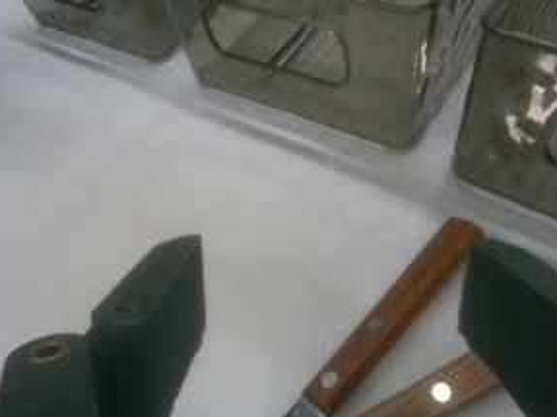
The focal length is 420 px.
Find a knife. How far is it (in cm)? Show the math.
Location: (387, 320)
Edge pixels: (350, 337), (377, 359)
Span in the image = √((377 - 350)² + (359 - 337)²) = 35 px
Actual span ≈ 1.2 cm
Depth = focal length · actual span / span in the image = 420 · 1.2 / 35 = 14.4 cm
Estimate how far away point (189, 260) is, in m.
0.086
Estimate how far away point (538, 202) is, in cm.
17.9
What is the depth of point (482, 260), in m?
0.090
